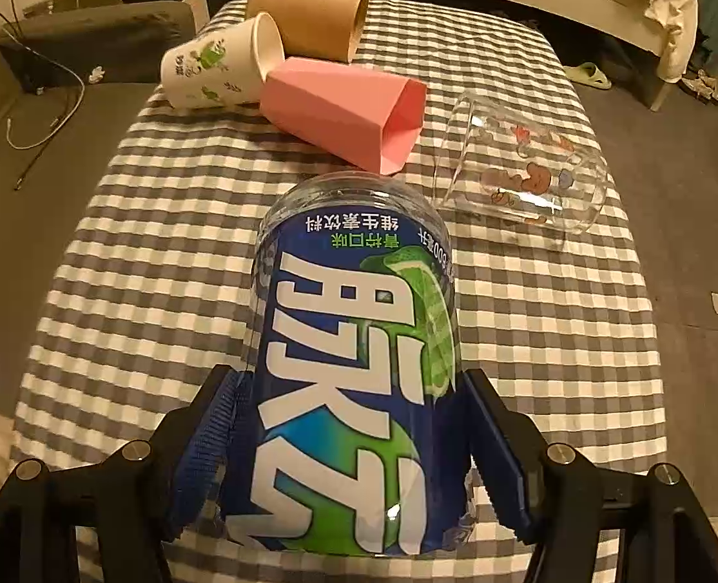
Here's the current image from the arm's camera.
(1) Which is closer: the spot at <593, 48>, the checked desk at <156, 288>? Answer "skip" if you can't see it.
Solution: Comparing the spot at <593, 48> and the checked desk at <156, 288>, the smaller distance from the camera belongs to the checked desk at <156, 288>.
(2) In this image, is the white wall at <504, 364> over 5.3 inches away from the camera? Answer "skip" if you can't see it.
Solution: skip
